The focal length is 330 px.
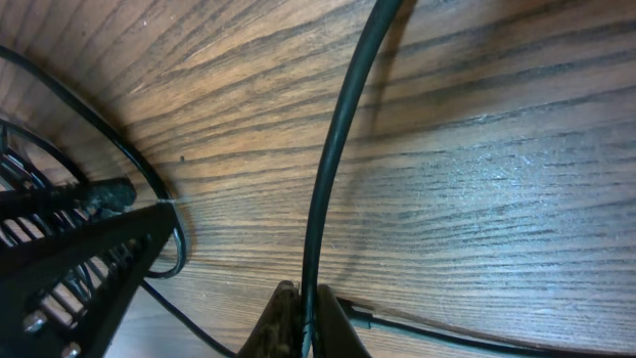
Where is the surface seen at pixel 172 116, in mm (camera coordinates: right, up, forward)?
(-58, 25, 131)

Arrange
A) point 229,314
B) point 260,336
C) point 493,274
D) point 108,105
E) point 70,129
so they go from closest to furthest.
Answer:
point 260,336 → point 493,274 → point 108,105 → point 70,129 → point 229,314

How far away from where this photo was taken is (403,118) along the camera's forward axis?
0.300 feet

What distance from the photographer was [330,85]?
94mm

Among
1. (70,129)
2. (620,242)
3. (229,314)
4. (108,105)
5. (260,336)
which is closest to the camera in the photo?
(260,336)

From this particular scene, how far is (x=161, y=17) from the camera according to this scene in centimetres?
10.4

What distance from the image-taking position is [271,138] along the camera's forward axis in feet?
0.380

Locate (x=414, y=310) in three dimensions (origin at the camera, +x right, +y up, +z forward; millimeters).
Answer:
(41, -56, 141)

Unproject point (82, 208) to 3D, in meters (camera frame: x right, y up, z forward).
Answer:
(-0.125, -0.015, 0.172)

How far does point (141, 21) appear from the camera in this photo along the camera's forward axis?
0.356ft

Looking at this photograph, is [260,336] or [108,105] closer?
[260,336]

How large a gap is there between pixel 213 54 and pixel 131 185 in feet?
0.358

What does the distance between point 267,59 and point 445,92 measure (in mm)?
51

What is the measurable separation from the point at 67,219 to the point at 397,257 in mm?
164

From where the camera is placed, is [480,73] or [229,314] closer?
[480,73]

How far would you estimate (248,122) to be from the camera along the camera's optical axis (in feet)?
0.379

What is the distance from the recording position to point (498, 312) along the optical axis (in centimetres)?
12.1

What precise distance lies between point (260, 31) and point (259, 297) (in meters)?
0.154

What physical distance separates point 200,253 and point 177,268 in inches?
1.04

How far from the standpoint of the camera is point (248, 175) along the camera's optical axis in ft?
0.436

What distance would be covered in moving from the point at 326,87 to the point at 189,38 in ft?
0.158

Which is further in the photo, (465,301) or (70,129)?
(70,129)

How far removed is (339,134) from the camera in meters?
0.089
